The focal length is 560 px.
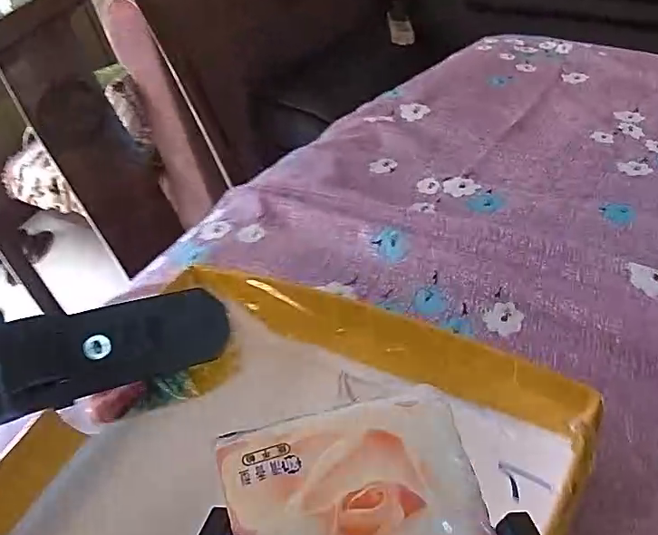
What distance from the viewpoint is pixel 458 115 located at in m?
0.47

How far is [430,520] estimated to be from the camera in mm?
106

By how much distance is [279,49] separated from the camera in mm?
1374

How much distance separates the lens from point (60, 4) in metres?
0.68

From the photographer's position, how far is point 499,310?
0.899 ft

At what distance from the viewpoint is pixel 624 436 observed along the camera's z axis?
20.5cm

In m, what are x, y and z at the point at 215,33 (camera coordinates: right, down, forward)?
(-0.272, -0.568, 1.232)

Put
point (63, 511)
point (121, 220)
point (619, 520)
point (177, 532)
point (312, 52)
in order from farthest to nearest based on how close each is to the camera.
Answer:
1. point (312, 52)
2. point (121, 220)
3. point (63, 511)
4. point (177, 532)
5. point (619, 520)

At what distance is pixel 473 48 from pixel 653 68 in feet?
0.67

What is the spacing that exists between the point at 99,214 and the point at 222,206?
438 mm

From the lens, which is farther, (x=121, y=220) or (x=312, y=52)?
(x=312, y=52)

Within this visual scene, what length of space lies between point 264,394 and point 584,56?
0.50 meters

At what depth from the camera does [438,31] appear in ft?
4.87

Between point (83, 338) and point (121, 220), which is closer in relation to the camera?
point (83, 338)

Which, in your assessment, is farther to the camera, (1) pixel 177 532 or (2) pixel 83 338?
(1) pixel 177 532

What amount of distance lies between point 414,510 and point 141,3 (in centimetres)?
86.6

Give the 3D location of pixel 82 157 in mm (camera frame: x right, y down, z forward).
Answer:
(-364, -176, 766)

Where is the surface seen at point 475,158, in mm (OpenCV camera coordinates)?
(109, -86, 409)

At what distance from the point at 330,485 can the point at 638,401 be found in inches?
6.74

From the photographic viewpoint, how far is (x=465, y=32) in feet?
4.71

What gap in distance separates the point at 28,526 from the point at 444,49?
153.2 cm

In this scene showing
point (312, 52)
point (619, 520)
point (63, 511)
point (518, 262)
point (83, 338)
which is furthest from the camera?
point (312, 52)

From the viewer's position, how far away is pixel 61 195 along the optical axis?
2.05 m
